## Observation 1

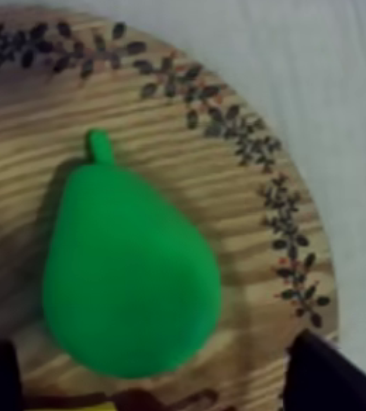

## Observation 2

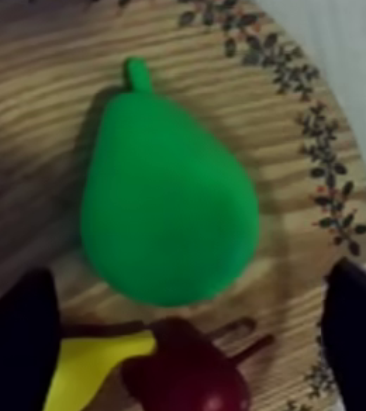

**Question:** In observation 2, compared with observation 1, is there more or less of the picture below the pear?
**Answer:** More.

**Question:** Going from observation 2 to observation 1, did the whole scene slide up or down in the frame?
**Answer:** Down.

